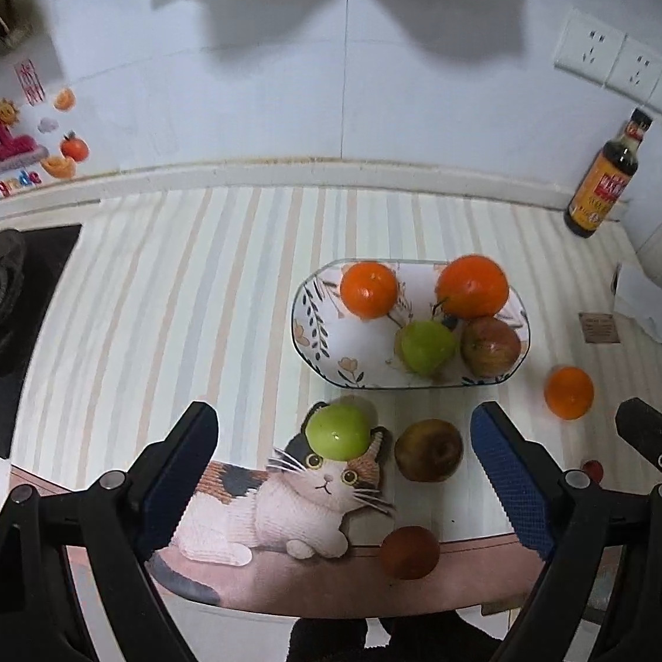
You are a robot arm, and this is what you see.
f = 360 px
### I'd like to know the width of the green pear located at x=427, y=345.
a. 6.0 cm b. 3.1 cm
a

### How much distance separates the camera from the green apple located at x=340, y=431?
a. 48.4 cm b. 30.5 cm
b

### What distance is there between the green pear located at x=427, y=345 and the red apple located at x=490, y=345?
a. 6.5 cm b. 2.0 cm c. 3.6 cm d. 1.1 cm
a

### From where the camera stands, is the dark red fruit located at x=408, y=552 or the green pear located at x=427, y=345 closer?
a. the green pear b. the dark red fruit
b

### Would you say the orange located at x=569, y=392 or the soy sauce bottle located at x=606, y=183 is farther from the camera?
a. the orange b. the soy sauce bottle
b

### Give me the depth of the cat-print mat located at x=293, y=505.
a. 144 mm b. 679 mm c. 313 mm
c

